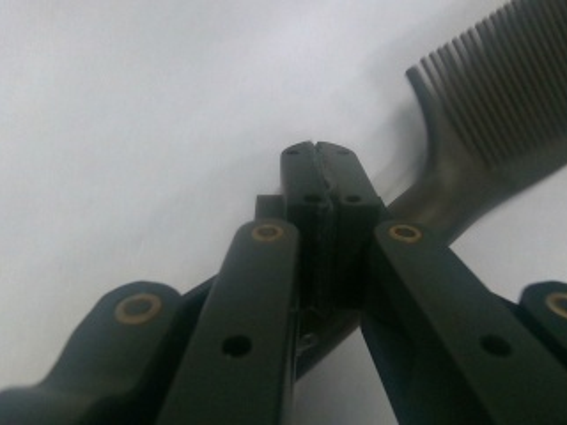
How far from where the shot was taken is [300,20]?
115 millimetres

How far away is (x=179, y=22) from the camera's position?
11.3 centimetres

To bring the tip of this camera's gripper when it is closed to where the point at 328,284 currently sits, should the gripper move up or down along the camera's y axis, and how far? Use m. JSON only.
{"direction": "down", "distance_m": 0.021}

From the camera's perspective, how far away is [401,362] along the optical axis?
68 mm

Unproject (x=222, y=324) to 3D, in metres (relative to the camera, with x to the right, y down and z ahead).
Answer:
(-0.009, 0.017, 0.057)

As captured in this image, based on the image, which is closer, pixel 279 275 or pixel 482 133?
pixel 279 275

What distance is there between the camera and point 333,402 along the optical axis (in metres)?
0.107

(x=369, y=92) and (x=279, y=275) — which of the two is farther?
(x=369, y=92)

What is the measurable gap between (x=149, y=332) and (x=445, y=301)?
4.6 centimetres

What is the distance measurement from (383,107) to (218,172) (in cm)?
5.3

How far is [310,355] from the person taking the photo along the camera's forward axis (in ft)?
0.331

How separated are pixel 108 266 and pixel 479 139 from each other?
0.106m

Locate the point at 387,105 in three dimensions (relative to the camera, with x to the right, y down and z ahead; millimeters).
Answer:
(31, -32, 115)

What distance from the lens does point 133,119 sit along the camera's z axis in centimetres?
11.0

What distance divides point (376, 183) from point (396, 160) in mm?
10

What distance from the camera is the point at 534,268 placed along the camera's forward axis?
0.114 meters

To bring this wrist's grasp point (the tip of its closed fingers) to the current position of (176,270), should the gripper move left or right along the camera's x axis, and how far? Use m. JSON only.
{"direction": "left", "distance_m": 0.036}

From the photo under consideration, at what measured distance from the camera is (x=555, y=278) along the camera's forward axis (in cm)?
11.4

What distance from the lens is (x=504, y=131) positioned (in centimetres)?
10.1

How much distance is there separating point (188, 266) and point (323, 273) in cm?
4.1

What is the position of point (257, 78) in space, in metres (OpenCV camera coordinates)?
(-0.008, -0.039, 0.113)

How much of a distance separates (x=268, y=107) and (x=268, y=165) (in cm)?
1.7

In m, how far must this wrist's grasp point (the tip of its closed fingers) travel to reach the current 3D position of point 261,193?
0.013

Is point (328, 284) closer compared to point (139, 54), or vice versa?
point (328, 284)

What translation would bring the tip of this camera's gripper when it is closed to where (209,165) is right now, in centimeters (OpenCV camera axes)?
(-2.7, -0.9, 0.3)
